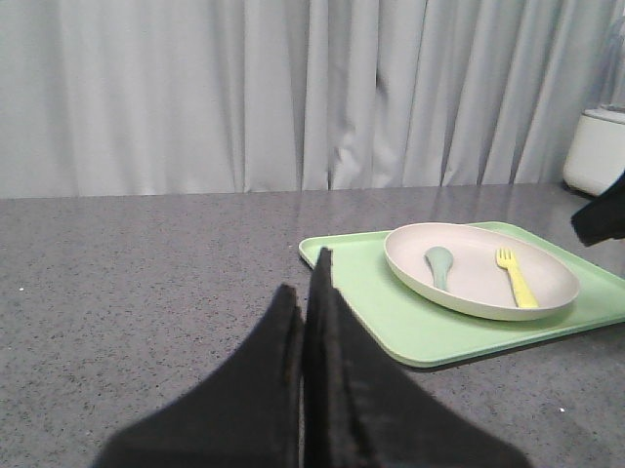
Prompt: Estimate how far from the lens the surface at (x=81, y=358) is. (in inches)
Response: 16.0 in

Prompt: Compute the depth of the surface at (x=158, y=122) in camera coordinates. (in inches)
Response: 30.0 in

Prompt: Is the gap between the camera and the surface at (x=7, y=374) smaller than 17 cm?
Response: No

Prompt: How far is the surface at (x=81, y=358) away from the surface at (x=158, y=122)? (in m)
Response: 0.447 m

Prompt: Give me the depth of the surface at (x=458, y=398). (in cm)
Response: 40.0 cm

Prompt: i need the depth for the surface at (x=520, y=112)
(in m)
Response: 1.017 m

